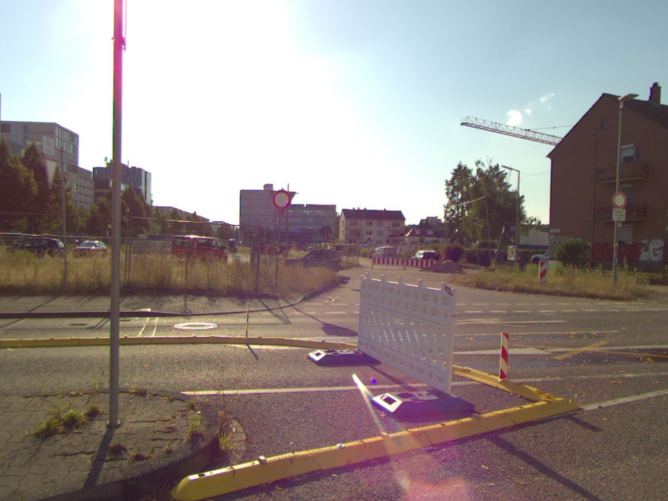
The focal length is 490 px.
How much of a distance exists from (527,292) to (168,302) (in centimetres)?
1282

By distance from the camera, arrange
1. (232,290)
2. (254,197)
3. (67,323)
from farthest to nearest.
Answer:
(254,197)
(232,290)
(67,323)

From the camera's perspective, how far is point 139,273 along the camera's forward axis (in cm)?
1290

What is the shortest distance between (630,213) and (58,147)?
118 ft

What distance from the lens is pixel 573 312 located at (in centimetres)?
1233

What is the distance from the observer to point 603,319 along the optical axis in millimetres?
11018

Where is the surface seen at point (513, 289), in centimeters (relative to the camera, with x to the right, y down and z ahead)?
(699, 146, 1951)

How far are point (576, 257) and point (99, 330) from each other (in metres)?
34.4

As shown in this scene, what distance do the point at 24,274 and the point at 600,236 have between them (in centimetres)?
3831

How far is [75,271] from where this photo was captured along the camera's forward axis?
503 inches

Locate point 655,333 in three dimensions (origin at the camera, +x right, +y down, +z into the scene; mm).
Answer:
(5804, 1449, 9159)

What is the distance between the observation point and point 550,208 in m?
42.2

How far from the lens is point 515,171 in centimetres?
3584

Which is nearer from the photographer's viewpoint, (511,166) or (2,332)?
(2,332)

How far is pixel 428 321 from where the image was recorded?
496cm

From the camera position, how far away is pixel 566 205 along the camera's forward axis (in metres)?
40.9

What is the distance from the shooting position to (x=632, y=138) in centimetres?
3601

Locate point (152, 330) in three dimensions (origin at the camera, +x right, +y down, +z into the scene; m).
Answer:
(-2.96, 1.26, 7.78)

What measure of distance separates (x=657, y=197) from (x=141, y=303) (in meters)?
35.8

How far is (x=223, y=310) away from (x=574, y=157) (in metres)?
37.6

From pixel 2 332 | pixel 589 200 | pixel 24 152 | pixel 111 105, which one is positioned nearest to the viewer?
pixel 111 105

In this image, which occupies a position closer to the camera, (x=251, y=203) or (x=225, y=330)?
(x=225, y=330)

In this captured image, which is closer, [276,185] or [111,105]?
[111,105]
